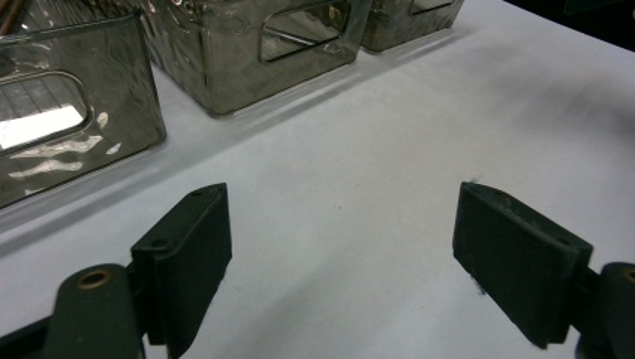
how far away is pixel [548, 287] from the camera in this shot
Give it in centimetres. Use a full sentence.
Seen from the camera, pixel [548, 287] lies at a depth of 6.7 centimetres.
Depth reading at pixel [29, 287] (centimetres)? Use a full sentence.
Pixel [29, 287] lies at roughly 13.4 centimetres from the camera.
Tell me whether pixel [340, 186] is closer to the camera than pixel [575, 57]. Reply YES or NO.
YES
I need to know: is pixel [526, 97] nearer the camera than pixel [156, 29] is? Reply YES or NO.
NO
In this picture, how far from the camera is pixel [214, 120] (centimetres)? Use a full sentence.
The depth of pixel [214, 120] is 21.7 centimetres.
